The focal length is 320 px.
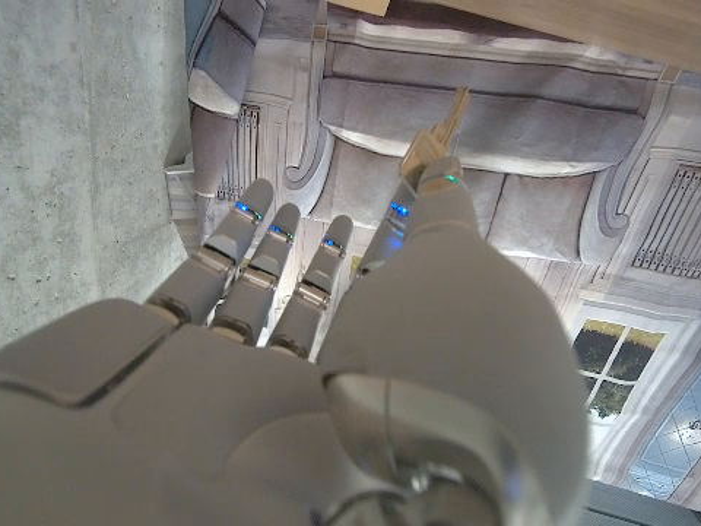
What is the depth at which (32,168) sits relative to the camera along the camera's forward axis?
15.94 inches

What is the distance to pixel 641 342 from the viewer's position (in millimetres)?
748

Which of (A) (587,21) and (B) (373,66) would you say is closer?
(A) (587,21)

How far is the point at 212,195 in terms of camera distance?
2.152 feet

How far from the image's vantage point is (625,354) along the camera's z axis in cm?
76.0

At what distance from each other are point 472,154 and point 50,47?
66.2 centimetres

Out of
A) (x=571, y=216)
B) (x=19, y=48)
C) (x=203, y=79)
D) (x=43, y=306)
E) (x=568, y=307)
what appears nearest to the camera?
(x=19, y=48)

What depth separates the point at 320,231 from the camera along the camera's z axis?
0.75m

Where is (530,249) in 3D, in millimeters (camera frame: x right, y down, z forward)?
(371, -26, 692)

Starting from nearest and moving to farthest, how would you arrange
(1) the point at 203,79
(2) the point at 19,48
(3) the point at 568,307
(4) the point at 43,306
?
(2) the point at 19,48
(4) the point at 43,306
(1) the point at 203,79
(3) the point at 568,307

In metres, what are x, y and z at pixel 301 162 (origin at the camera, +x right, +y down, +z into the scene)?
(-0.103, -0.190, 0.672)

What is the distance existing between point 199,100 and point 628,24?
65.7cm

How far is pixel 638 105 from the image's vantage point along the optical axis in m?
0.60

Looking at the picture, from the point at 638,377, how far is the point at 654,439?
0.657 ft

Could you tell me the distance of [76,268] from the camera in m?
0.51

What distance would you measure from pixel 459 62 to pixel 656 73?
1.084ft

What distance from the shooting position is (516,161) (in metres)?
0.63

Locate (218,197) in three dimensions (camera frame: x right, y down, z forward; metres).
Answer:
(-0.290, -0.130, 0.698)

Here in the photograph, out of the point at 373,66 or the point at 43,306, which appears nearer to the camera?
the point at 43,306

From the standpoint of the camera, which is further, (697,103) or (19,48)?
(697,103)

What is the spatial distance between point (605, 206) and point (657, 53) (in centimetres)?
23.7

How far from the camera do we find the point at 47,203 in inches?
17.19

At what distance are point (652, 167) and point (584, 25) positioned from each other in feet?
0.98
